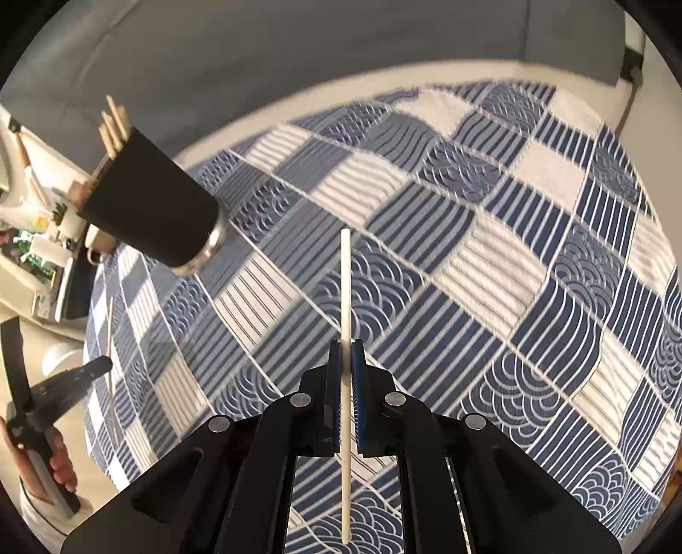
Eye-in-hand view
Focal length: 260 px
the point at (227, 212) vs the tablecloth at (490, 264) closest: the tablecloth at (490, 264)
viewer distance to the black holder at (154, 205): 19.9 centimetres
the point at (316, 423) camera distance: 7.2 centimetres
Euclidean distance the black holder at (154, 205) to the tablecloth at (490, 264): 30.3 centimetres
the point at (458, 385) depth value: 16.1 centimetres
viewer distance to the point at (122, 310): 32.8 centimetres
